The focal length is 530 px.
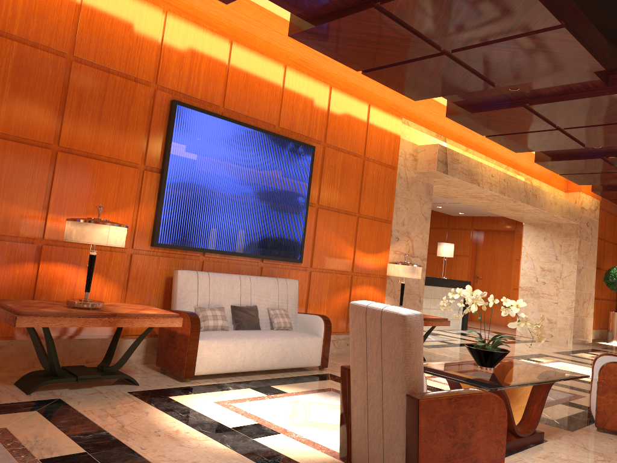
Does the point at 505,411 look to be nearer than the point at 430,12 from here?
Yes

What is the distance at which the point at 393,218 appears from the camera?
794cm

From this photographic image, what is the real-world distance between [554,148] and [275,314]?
516cm

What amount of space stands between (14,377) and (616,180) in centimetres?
996

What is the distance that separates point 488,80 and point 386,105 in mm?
2151

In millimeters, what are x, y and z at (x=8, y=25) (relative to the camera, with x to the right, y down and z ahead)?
(-2393, -1472, 4262)

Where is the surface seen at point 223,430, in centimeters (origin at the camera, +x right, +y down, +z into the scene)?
(-55, 143, 347)

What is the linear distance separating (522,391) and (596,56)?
308cm

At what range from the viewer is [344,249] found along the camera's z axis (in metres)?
7.11

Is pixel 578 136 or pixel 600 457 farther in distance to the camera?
pixel 578 136

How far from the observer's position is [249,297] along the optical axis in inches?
221

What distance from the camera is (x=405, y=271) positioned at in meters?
6.84

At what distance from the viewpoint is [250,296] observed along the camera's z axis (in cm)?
562

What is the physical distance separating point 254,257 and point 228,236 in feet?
1.41

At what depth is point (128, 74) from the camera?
4.97m

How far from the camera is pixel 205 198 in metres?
5.51

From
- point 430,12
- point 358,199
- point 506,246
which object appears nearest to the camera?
point 430,12

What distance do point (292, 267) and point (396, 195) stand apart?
2.32 m

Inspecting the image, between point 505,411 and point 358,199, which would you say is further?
point 358,199

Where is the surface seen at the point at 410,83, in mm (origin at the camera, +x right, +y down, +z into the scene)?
(1157, -1434, 6050)

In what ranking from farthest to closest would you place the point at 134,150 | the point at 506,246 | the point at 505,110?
the point at 506,246 → the point at 505,110 → the point at 134,150

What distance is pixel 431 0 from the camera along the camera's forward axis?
13.7 feet

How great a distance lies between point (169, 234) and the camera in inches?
206
